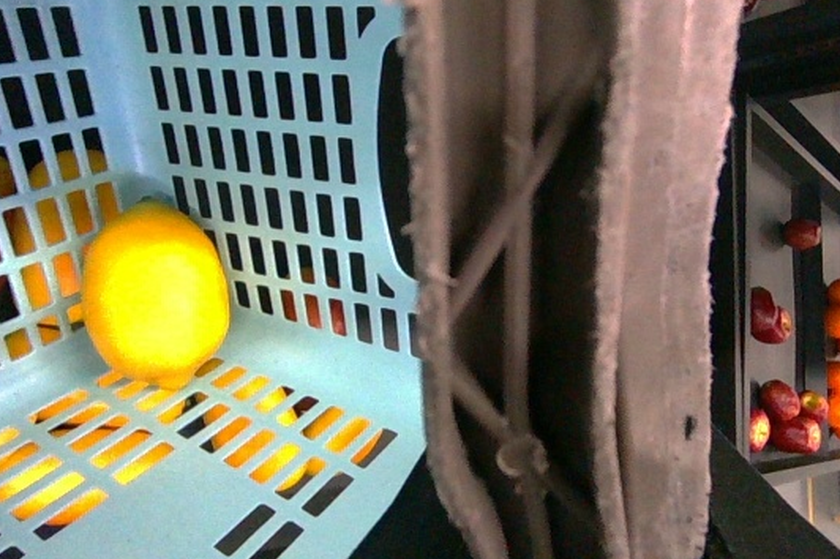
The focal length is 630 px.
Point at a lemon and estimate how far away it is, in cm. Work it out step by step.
Position in the image: (157, 296)
Edges: (99, 230), (207, 360)
Size in pixels = sqrt((207 - 99)**2 + (360 - 230)**2) = 169 px
True size ~ 7.9 cm
Depth = focal length * true size / size in pixels = 630 * 7.9 / 169 = 29.4 cm
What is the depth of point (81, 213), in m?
0.302
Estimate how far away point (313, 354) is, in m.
0.323
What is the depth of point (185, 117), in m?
0.309
